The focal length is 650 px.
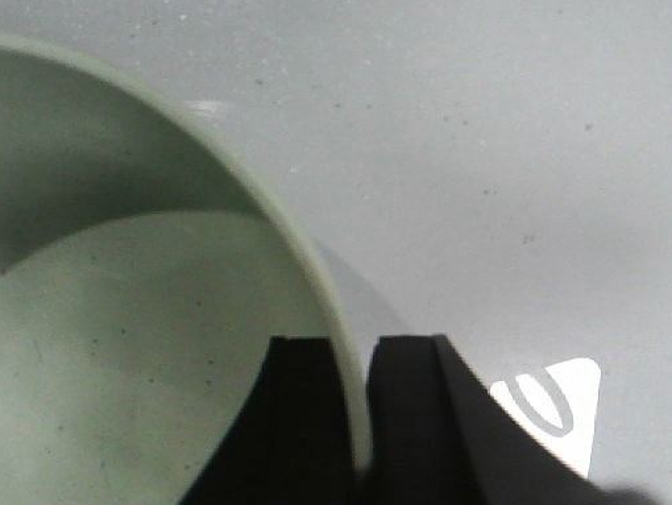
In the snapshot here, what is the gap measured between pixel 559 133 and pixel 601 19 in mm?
28

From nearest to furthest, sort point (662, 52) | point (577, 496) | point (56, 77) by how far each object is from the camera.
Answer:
1. point (577, 496)
2. point (56, 77)
3. point (662, 52)

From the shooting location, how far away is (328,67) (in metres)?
0.16

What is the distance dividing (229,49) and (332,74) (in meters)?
0.03

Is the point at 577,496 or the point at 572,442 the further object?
the point at 572,442

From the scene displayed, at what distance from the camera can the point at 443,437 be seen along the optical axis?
90 millimetres

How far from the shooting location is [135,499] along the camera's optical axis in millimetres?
164

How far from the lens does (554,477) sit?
78 millimetres

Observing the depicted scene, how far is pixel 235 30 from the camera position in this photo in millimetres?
157

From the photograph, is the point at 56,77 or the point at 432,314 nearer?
the point at 56,77

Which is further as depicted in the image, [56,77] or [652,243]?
[652,243]

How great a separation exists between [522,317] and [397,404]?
7.3 cm

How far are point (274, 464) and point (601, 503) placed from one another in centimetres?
3.8

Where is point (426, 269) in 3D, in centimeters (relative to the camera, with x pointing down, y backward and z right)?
(0.4, -16.0, 2.2)

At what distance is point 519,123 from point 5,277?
0.13 m

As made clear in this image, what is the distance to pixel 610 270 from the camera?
0.16m

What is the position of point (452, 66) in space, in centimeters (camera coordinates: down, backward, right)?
(-4.5, -15.3, 2.8)

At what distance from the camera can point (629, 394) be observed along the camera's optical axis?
0.524ft

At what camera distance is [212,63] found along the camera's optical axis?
6.22 inches

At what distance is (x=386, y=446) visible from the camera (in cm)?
8.9

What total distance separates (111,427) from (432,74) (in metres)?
0.12

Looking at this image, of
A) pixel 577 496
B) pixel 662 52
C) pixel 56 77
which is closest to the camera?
pixel 577 496

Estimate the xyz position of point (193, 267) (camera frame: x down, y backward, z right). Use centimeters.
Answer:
(0.3, -15.8, -3.5)
